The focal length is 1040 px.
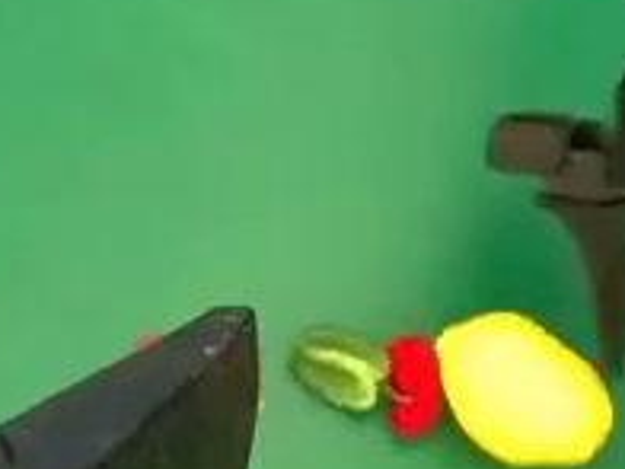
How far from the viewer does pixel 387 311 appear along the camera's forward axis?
437 mm

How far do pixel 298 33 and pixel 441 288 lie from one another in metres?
0.153

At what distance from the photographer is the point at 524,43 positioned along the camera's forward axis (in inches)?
21.09

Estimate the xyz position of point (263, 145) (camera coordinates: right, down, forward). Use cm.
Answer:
(-2.1, -4.1, 47.2)

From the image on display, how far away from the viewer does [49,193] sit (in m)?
0.443

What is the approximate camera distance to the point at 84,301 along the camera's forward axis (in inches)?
16.50

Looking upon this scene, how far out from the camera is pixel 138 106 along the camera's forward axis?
474mm

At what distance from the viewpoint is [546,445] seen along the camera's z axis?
0.386m

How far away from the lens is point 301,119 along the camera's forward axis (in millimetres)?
484

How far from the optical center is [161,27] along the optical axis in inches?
19.71

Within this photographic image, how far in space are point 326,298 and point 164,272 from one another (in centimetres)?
6.7

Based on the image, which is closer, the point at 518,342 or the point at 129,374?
the point at 129,374

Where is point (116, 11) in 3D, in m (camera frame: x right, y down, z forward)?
(-0.092, -0.107, 0.501)

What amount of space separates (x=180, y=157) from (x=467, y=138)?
0.447ft

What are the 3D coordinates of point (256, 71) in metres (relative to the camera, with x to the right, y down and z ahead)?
(-0.025, -0.078, 0.495)

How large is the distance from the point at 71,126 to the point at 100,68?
3.5 cm

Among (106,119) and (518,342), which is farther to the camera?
(106,119)

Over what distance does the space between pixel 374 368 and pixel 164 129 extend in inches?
5.87

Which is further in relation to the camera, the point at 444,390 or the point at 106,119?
the point at 106,119

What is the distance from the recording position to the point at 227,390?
0.105 meters

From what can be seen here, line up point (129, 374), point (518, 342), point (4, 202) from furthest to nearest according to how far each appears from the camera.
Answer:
point (4, 202)
point (518, 342)
point (129, 374)

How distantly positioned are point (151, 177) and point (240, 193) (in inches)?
1.52

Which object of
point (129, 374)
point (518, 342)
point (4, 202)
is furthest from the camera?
point (4, 202)
